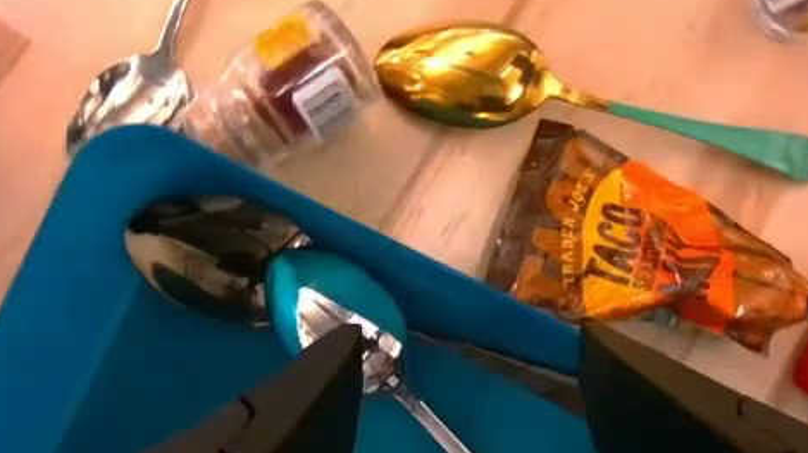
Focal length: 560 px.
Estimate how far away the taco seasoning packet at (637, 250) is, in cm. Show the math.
Physical size ≈ 11.5 cm
Opposite edges: (513, 199), (803, 318)
Apparent size = sqrt((803 - 513)^2 + (318 - 199)^2) = 313 px
Distance from the camera = focal length * physical size / apparent size = 560 * 11.5 / 313 = 20.6 cm
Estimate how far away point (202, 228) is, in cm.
16.1
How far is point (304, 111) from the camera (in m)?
0.177
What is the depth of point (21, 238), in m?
0.199
